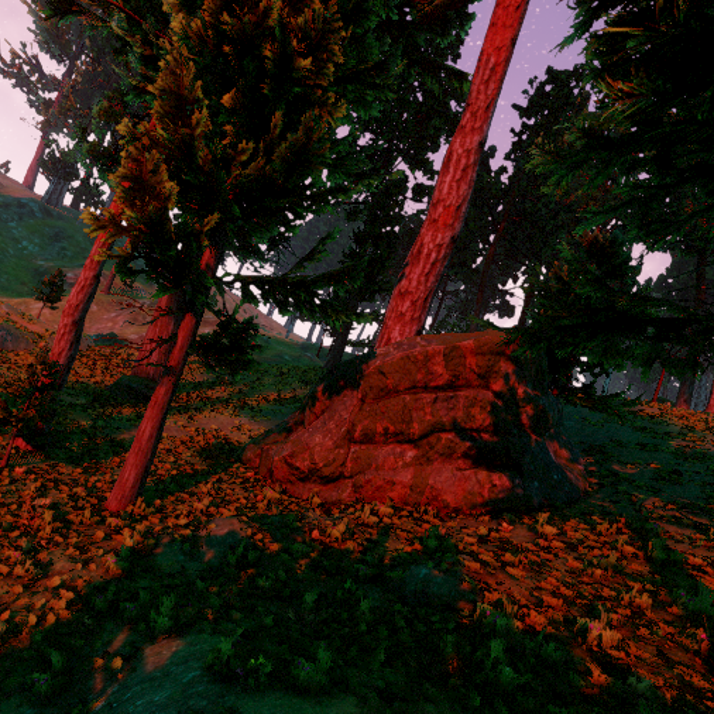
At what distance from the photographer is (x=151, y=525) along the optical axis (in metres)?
10.4

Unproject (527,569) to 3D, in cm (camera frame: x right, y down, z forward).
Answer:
(313, 395, 827)

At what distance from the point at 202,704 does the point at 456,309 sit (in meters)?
68.6

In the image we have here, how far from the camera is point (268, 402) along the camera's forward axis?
26.4 m

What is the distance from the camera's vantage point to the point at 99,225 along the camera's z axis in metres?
9.77

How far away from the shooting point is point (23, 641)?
6188 mm

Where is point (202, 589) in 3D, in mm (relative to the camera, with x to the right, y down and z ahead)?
(-2730, 4109, 7634)

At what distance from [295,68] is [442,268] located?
28.0 feet

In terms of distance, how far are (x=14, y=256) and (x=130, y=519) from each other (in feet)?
185

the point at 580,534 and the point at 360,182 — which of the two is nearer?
the point at 580,534

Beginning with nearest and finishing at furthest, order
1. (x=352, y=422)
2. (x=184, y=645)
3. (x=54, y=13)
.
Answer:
(x=184, y=645) → (x=352, y=422) → (x=54, y=13)

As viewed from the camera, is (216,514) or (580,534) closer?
(580,534)

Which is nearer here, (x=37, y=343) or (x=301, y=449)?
(x=301, y=449)

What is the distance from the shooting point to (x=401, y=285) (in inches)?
644

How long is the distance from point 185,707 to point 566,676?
435 centimetres

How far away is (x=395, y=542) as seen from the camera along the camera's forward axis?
405 inches

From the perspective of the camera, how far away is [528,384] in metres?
13.7

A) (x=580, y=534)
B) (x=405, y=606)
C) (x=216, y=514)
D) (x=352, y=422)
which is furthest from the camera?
(x=352, y=422)

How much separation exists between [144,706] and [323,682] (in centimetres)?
191

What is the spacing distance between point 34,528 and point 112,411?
10401 millimetres

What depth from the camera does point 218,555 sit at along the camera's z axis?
9.00 meters

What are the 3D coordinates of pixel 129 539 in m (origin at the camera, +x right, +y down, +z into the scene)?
(-4.59, 3.69, 8.70)

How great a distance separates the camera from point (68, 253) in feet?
191
